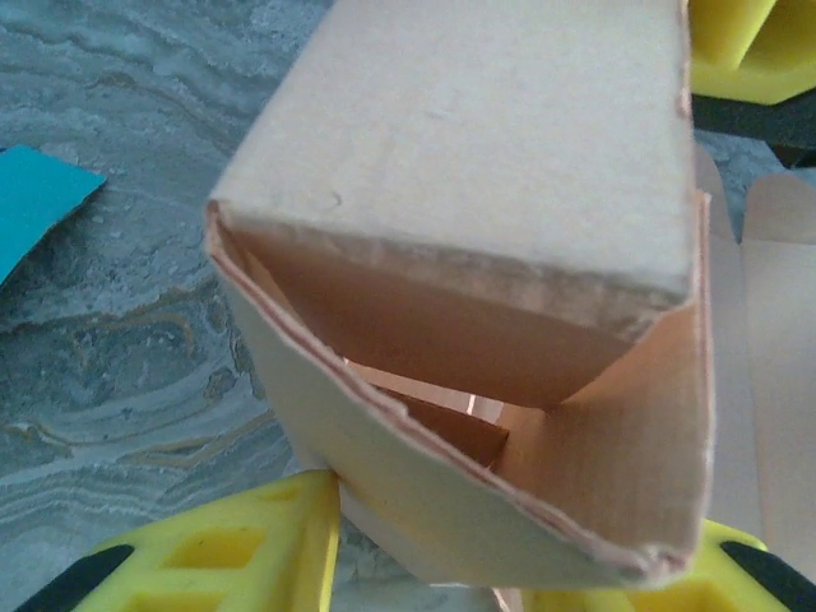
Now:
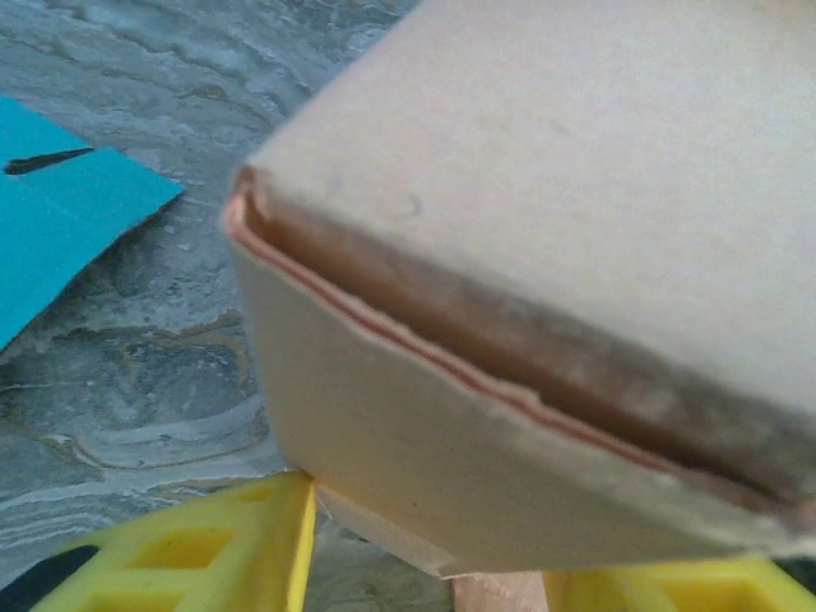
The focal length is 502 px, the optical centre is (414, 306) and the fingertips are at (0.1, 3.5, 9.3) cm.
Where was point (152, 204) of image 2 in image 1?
[76, 197]
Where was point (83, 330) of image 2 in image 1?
[27, 325]
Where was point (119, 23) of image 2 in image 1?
[7, 15]
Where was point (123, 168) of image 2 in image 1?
[40, 165]
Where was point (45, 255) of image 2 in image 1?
out of view
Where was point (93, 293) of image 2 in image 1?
[31, 289]
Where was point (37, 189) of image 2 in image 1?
out of view
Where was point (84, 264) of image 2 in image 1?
[16, 263]
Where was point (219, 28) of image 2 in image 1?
[117, 13]
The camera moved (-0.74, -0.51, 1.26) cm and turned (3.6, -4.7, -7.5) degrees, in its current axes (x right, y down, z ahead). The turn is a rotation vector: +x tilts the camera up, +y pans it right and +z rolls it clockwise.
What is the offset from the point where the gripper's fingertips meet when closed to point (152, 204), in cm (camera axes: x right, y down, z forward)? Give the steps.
Same point in image 1: (76, 197)
Lens distortion: small
Corrected for the turn = (76, 197) rotated by (-3.6, 4.7, 7.5) degrees = (151, 196)
Disparity in y = 196 - 204 = -8 px, too small to triangulate
Depth ~ 12.9 cm
Right of the camera = (x - centre x) * depth / focal length = (152 - 414) * 12.9 / 502 = -6.7 cm
Down from the camera = (y - centre y) * depth / focal length = (204 - 306) * 12.9 / 502 = -2.6 cm
From the fingertips = (right, down, depth) - fingertips = (-6.7, -2.6, 12.9) - (0.1, 3.5, 9.3) = (-6.8, -6.1, 3.6) cm
Between the fingers? no
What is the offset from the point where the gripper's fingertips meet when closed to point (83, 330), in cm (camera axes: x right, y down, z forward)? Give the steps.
Same point in image 1: (27, 325)
Lens distortion: small
Corrected for the turn = (27, 325) rotated by (-3.6, 4.7, 7.5) degrees = (87, 309)
Disparity in y = 309 - 330 = -21 px
Pixels from centre = 309 - 306 = 3 px
Depth = (focal length * move down - pixels from centre * move ahead) / disparity = (502 * (-0.51) - 3 * 1.26) / (-21) = (-256.02 - 3.78) / (-21) = -259.8 / (-21) = 12.4 cm
Right of the camera = (x - centre x) * depth / focal length = (83 - 414) * 12.4 / 502 = -8.2 cm
Down from the camera = (y - centre y) * depth / focal length = (330 - 306) * 12.4 / 502 = 0.6 cm
From the fingertips = (right, down, depth) - fingertips = (-8.2, 0.6, 12.4) - (0.1, 3.5, 9.3) = (-8.3, -2.9, 3.1) cm
Between the fingers? no
